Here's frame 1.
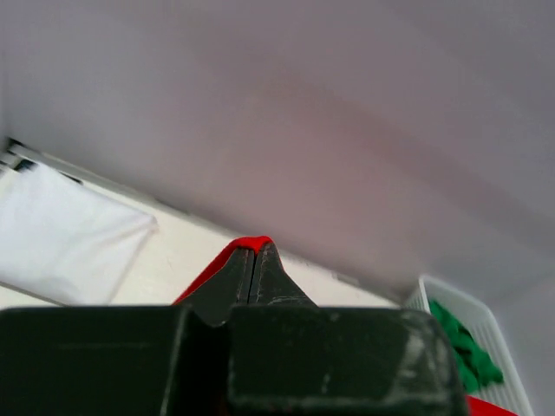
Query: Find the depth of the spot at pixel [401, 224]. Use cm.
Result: 73.2 centimetres
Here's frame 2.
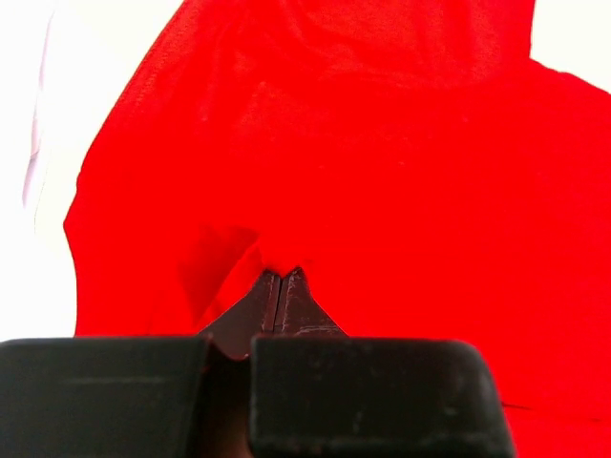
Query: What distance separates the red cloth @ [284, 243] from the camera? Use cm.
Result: 23.3 centimetres
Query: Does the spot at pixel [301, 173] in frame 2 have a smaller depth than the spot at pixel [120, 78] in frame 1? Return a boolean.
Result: True
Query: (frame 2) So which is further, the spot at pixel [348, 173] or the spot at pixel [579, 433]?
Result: The spot at pixel [579, 433]
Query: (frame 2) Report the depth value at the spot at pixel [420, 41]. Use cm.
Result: 22.2 centimetres
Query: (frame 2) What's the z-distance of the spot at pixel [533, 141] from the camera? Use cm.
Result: 24.6 centimetres
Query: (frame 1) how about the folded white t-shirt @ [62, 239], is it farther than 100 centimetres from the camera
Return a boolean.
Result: False
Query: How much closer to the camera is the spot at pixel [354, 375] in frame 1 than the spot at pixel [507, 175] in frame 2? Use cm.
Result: 21.6 centimetres
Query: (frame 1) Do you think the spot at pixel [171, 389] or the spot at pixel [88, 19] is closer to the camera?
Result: The spot at pixel [171, 389]
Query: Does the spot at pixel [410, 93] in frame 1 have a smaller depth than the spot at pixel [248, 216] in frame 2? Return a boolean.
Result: False
